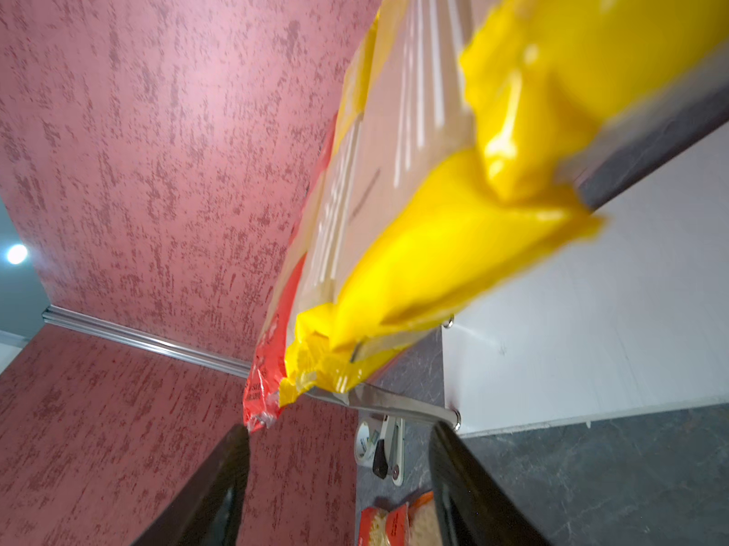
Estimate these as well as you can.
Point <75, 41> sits 36.9 cm from the camera.
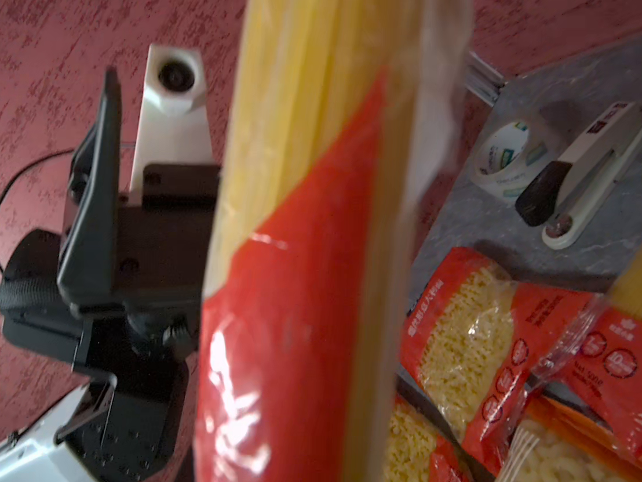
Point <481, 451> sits 38.8 cm from the camera.
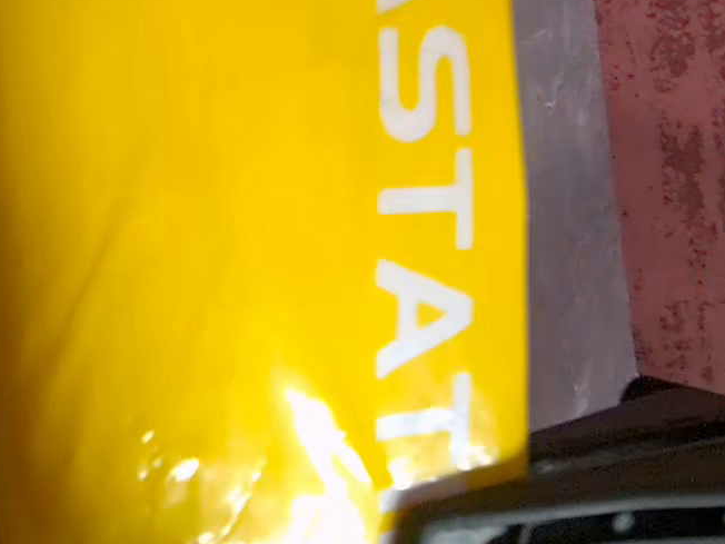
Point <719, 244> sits 57.1 cm from the camera.
